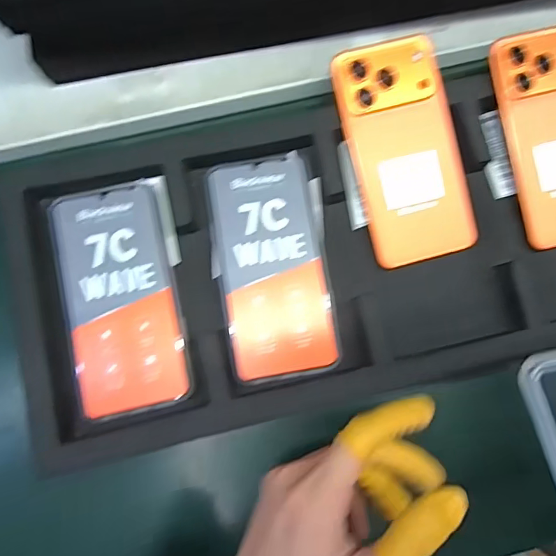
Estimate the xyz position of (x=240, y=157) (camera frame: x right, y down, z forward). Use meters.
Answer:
(-0.028, -0.093, 0.344)

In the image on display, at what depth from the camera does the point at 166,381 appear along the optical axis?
0.33 m

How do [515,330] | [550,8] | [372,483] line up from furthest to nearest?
[550,8], [515,330], [372,483]

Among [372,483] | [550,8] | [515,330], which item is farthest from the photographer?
[550,8]

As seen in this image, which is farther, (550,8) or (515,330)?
(550,8)

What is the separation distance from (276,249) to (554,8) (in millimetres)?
307

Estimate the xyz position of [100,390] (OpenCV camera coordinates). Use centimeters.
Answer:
(-12.4, 7.9, 32.1)

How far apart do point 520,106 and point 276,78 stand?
0.19 m

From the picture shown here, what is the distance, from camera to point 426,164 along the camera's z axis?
33.0 cm

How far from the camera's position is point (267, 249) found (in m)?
0.34

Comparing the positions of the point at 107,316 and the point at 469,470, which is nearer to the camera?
the point at 107,316

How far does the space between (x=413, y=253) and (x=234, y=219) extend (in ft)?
0.46

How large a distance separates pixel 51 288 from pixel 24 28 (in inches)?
6.96

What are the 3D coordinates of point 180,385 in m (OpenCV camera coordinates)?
(-0.069, 0.077, 0.325)

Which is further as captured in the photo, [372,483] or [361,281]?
[361,281]

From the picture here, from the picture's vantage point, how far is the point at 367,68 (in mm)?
322

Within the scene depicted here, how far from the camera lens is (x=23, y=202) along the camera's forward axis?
334 mm

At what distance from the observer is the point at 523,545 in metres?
0.35

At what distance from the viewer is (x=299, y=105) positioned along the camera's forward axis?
0.34m

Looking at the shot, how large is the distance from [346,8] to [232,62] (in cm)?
12.3

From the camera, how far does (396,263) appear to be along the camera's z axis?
1.096 ft

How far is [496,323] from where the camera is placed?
0.33 m
